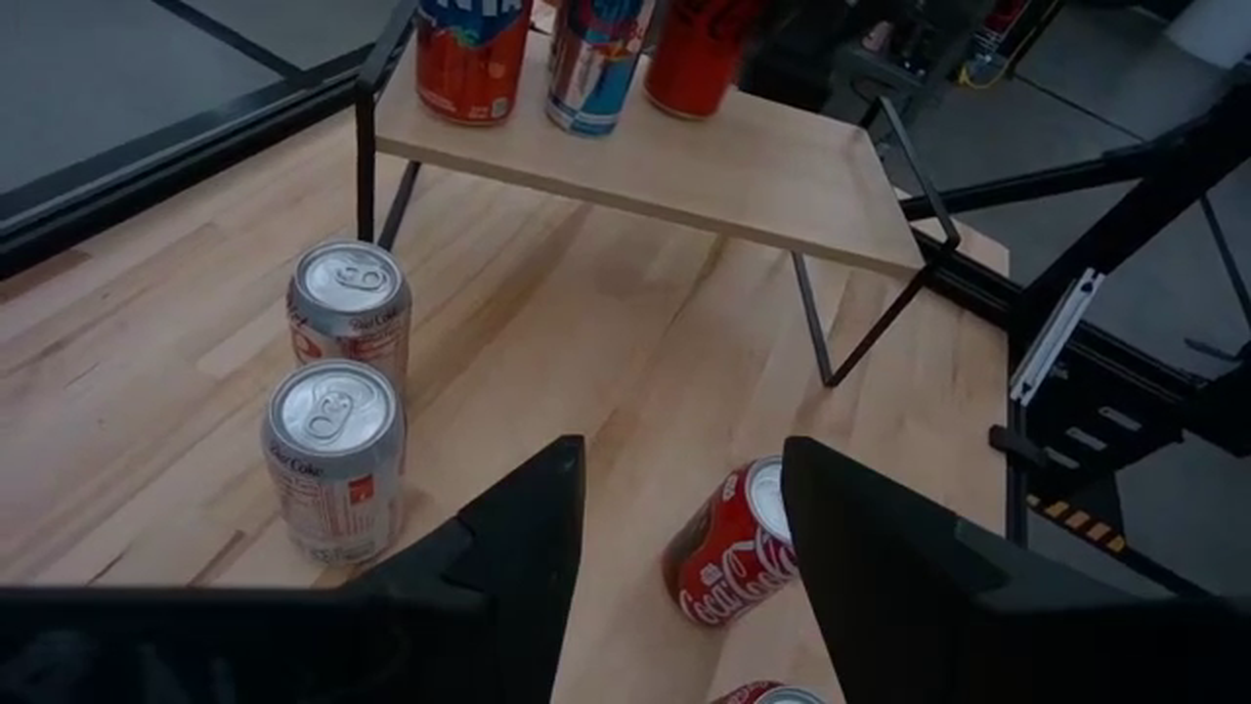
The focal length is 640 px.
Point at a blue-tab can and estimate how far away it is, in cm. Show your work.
Location: (601, 40)
Endpoints: (551, 49), (632, 72)
Size in pixels = sqrt((632 - 551)^2 + (72 - 49)^2) = 84 px
Physical size: about 5.6 cm
Depth = focal length * physical size / size in pixels = 640 * 5.6 / 84 = 42.7 cm
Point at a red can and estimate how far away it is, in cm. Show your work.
Location: (472, 30)
Endpoints: (417, 62), (520, 62)
Size in pixels = 520 - 417 = 103 px
Physical size: about 6.4 cm
Depth = focal length * physical size / size in pixels = 640 * 6.4 / 103 = 39.8 cm
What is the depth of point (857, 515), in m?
0.079
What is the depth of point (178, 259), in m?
0.461
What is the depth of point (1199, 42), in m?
4.090
